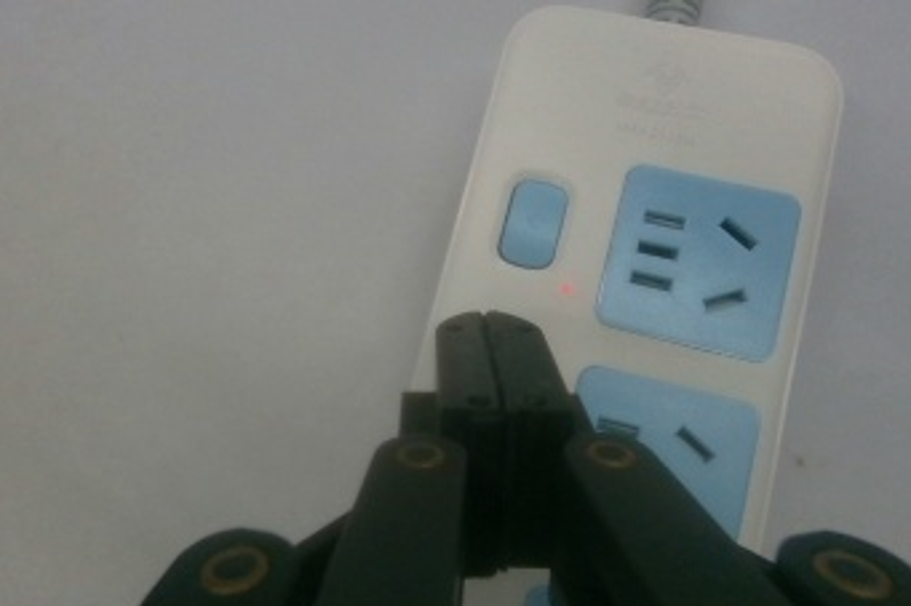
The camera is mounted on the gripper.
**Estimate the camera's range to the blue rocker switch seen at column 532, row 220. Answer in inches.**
Its depth is about 4.7 inches.

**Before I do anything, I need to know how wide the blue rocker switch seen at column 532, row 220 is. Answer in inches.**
Probably around 0.5 inches.

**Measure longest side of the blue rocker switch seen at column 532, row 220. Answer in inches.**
0.7 inches end to end.

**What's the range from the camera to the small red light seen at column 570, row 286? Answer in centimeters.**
It's 11.7 centimeters away.

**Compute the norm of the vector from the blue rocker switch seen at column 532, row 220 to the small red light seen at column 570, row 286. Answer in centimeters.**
Around 1.6 centimeters, point to point.

